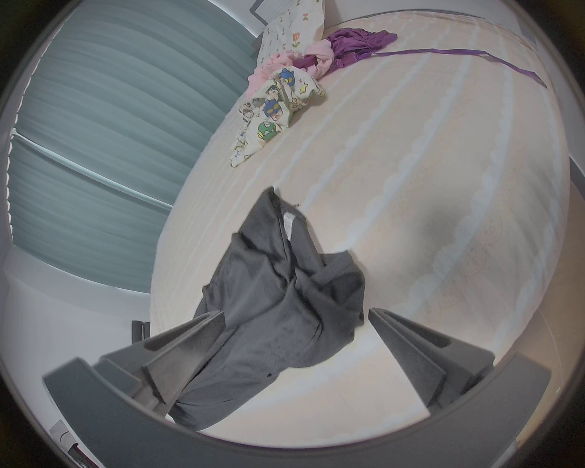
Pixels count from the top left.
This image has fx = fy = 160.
- the surface at (309, 132) distance to camera (metres): 0.24
- distance camera to the surface at (172, 160) (metres): 1.15
- depth at the surface at (267, 229) (metres): 0.20
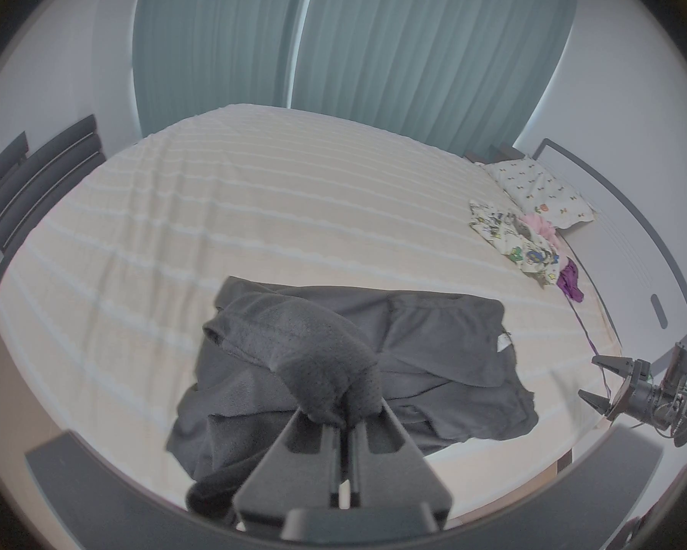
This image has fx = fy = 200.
- the surface at (405, 354) distance to camera (metres): 0.20
- distance camera to the surface at (428, 317) (metres): 0.24
- depth at the surface at (172, 163) (metres): 0.35
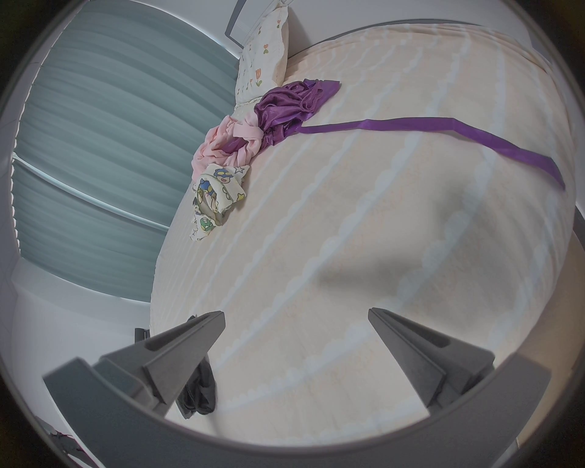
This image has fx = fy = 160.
- the surface at (404, 153) distance to camera (metres): 0.13
- distance camera to the surface at (207, 297) (metres): 0.30
- depth at the surface at (196, 235) (metres): 0.41
